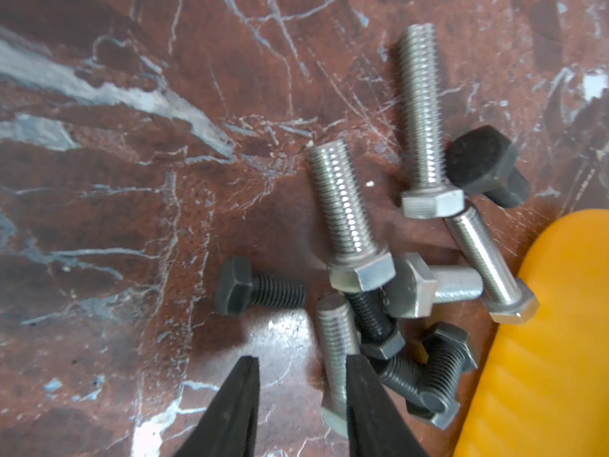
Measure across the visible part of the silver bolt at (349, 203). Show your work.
Physical size ≈ 4.9 cm
Edges: (339, 140), (365, 290)
Apparent size = √((365 - 339)² + (290 - 140)²) = 152 px
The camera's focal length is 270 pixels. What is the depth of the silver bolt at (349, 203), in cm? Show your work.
Distance from the camera = focal length × physical size / apparent size = 270 × 4.9 / 152 = 8.7 cm
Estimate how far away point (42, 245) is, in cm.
8.0
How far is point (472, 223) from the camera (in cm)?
11.7
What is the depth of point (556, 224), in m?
0.142
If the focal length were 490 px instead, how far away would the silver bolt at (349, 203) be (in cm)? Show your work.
Distance from the camera = focal length × physical size / apparent size = 490 × 4.9 / 152 = 15.8 cm
